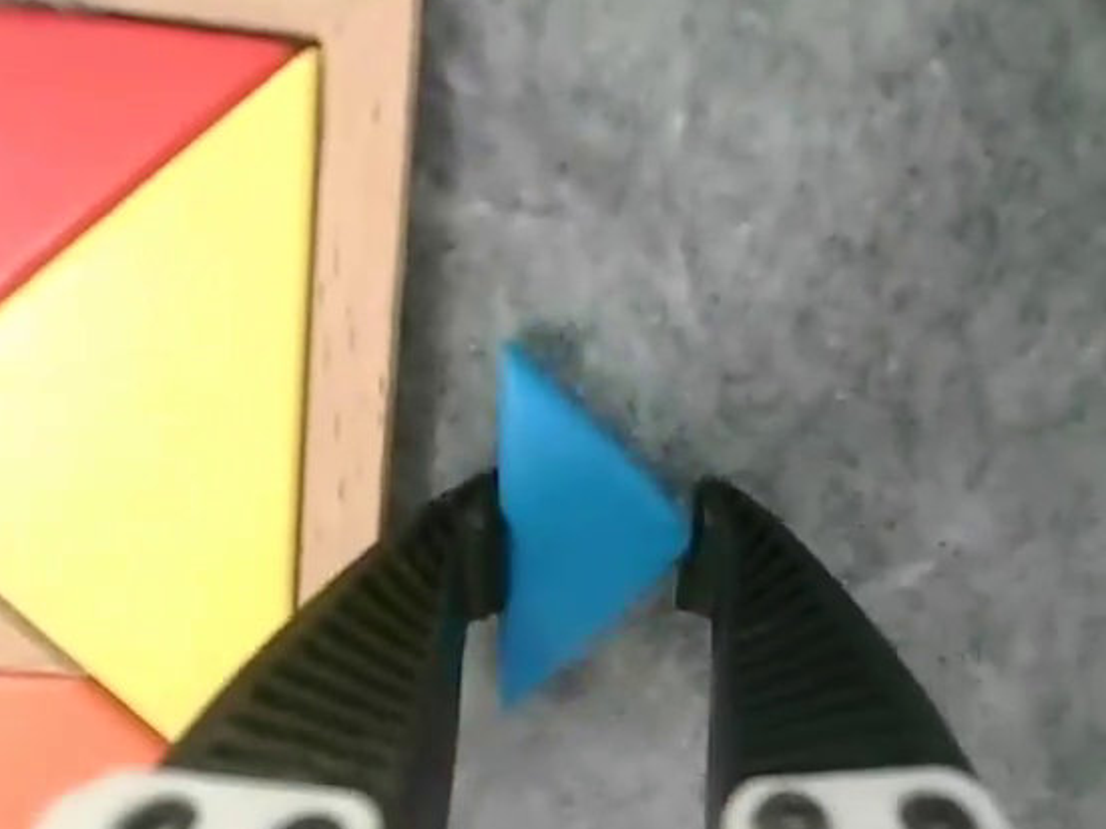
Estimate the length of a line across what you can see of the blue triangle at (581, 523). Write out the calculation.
True size ≈ 2.2 cm
Opposite edges: (509, 524), (687, 523)
Size in the image = √((687 - 509)² + (524 - 523)²) = 178 px
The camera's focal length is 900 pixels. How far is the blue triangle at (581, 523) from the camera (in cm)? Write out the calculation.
Distance = focal length · true size / size in the image = 900 · 2.2 / 178 = 11.1 cm
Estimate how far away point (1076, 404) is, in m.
0.122
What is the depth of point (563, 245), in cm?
11.2
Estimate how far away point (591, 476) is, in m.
0.108
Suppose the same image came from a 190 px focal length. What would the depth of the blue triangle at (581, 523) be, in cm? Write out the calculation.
Distance = focal length · true size / size in the image = 190 · 2.2 / 178 = 2.3 cm
